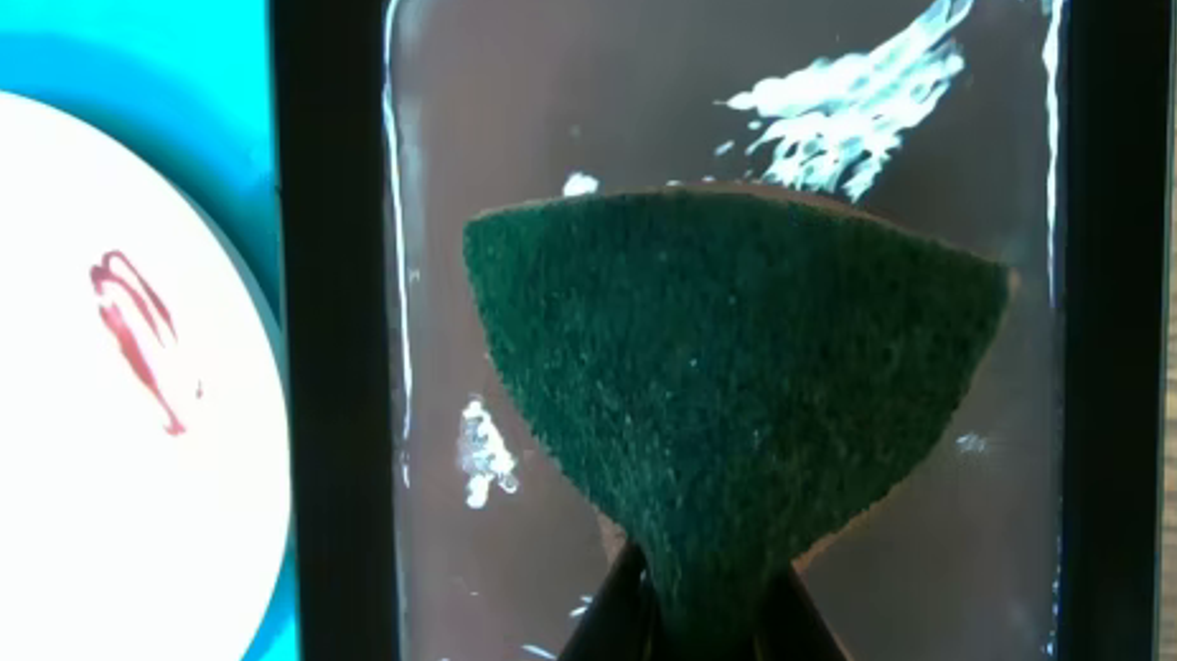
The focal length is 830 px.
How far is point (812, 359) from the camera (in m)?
0.079
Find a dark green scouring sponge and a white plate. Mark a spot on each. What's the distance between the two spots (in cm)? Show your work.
Dark green scouring sponge: pixel (738, 336), depth ≈ 7.9 cm
White plate: pixel (92, 489), depth ≈ 22.6 cm
Offset across the image ≈ 18.0 cm
Depth offset = 22.6 − 7.9 = 14.7 cm
Distance = √(offset across the image² + depth offset²) = √(18.0² + 14.7²) = 23.2 cm
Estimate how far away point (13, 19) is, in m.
0.225
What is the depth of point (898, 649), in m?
0.212
